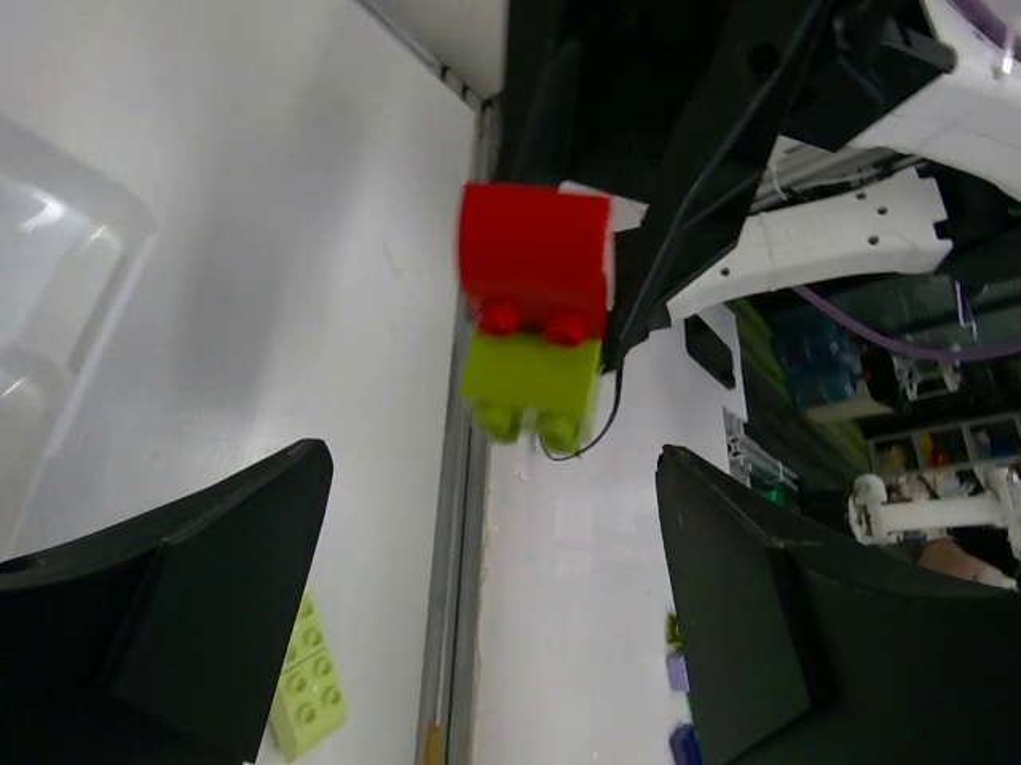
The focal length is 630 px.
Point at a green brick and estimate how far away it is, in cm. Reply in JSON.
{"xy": [522, 381], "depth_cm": 14.7}
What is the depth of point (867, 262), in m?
0.443
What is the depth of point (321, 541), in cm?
37.7
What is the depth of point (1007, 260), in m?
0.412
